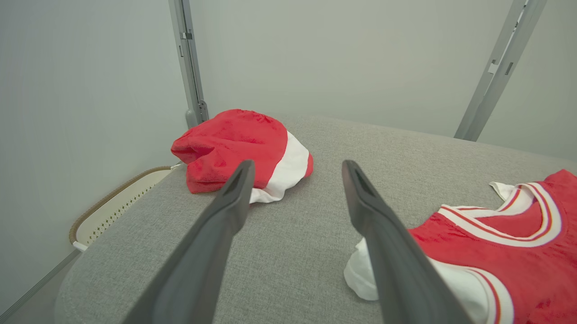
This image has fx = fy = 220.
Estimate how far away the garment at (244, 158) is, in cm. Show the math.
Real span ≈ 18.2 cm
Endpoints: (188, 188), (292, 134)
Span in the image = √((292 − 188)² + (188 − 134)²) = 117 px
Distance from the camera = focal length × real span / span in the image = 220 × 18.2 / 117 = 34.2 cm
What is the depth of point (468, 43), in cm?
58.6
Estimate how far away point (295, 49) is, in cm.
72.2
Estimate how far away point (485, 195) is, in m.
0.281
